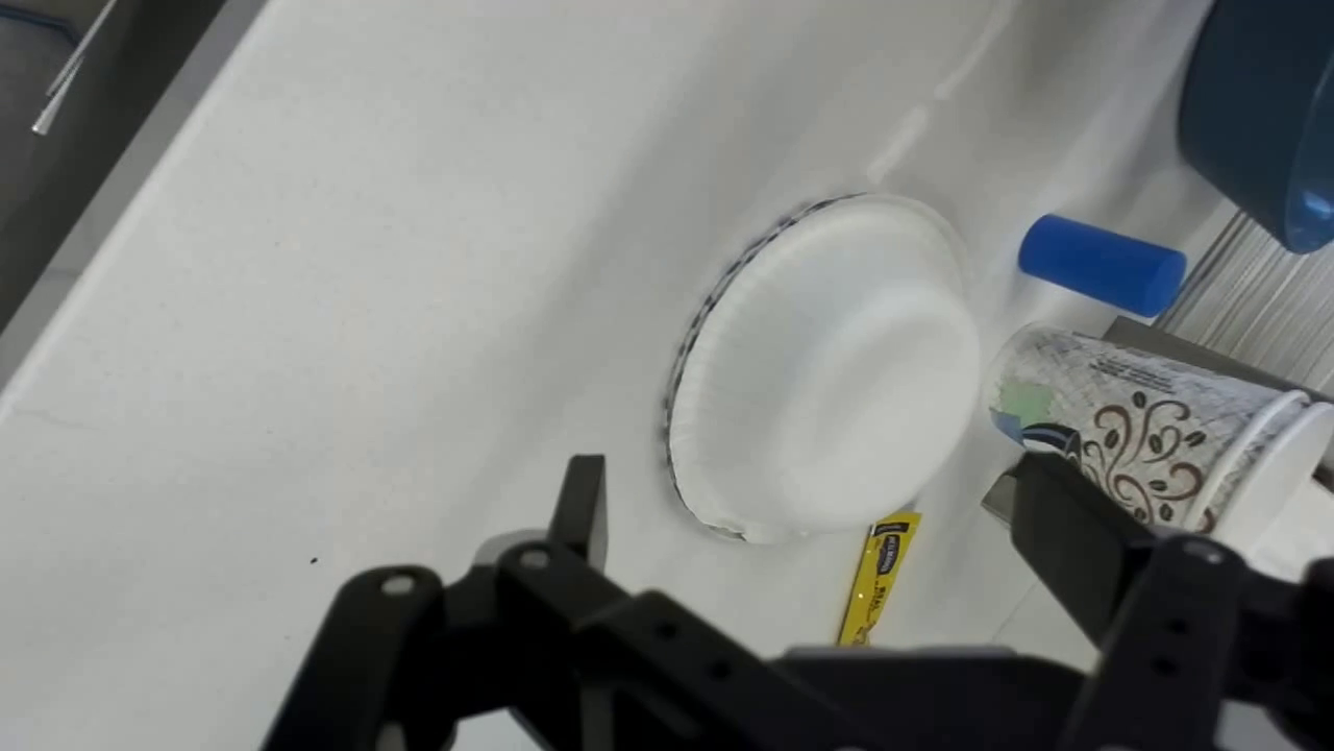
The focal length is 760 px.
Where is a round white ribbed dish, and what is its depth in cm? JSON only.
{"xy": [821, 397], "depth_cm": 26.8}
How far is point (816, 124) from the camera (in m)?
0.26
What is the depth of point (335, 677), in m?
0.09
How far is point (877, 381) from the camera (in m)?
0.28
